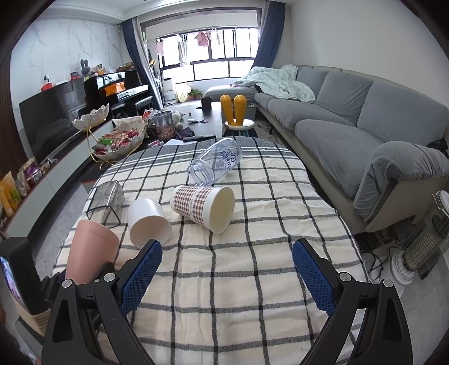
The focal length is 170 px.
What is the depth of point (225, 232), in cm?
27.0
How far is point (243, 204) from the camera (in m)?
0.317
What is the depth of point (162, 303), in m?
0.180
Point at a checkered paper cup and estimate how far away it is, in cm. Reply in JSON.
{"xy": [208, 205], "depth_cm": 23.3}
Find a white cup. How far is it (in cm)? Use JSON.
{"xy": [147, 221], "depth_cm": 22.0}
